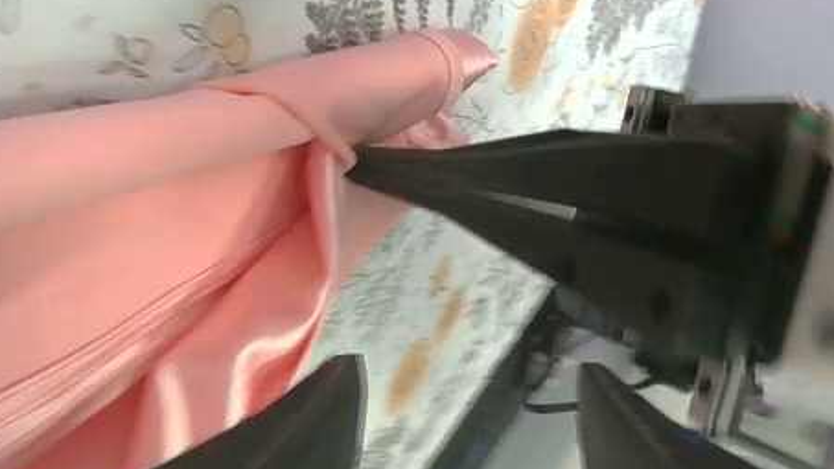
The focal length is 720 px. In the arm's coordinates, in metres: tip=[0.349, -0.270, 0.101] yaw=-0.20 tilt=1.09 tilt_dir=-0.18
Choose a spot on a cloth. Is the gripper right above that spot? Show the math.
Cloth: pixel (122, 271)
Going straight down, the gripper lands at: (173, 243)
Error right in the image ~ -0.014 m
Error up in the image ~ 0.003 m
Image right, in the arm's axes = (cos(yaw), sin(yaw)) = (cos(-0.20), sin(-0.20)) = (0.980, -0.199)
Image up, in the arm's axes = (-sin(yaw), cos(yaw)) = (0.199, 0.980)
Move = error right * image right + error up * image up = -0.014 * (0.980, -0.199) + 0.003 * (0.199, 0.980) = (-0.013, 0.006) m
Goal = tip + move = (0.349, -0.270) + (-0.013, 0.006) = (0.336, -0.264) m
Length of the move = sqrt((-0.013)**2 + 0.006**2) = 0.014 m
Lined up (within 0.02 m)? 0.014 < 0.02, so yes
